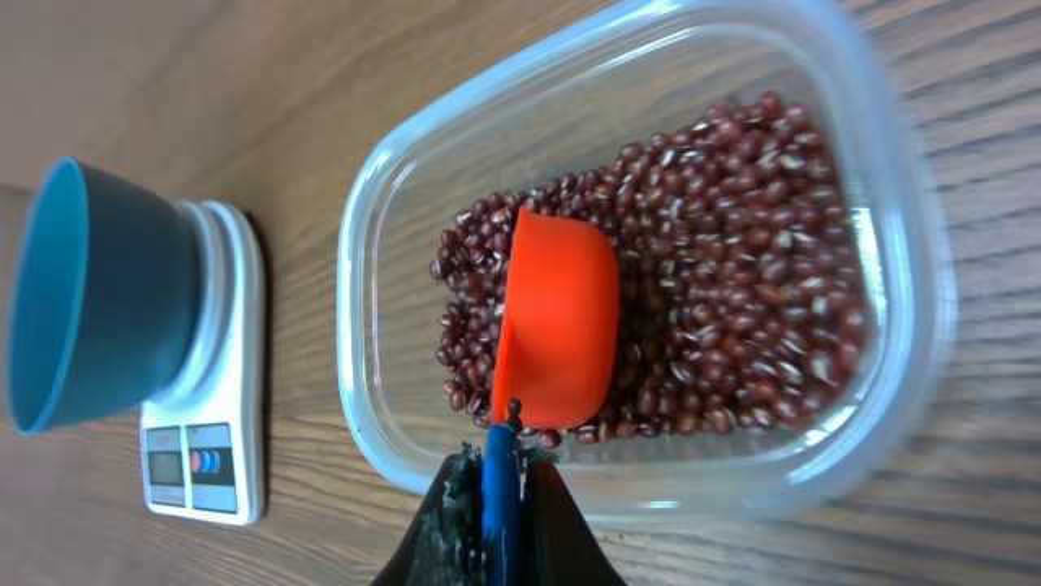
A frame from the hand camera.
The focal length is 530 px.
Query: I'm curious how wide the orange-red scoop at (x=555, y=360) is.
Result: Approx. 30 millimetres
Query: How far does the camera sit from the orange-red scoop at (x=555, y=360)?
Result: Approx. 138 millimetres
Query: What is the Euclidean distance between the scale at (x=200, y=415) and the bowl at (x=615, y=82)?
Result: Approx. 330 millimetres
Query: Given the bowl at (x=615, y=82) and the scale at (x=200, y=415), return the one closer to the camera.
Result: The bowl
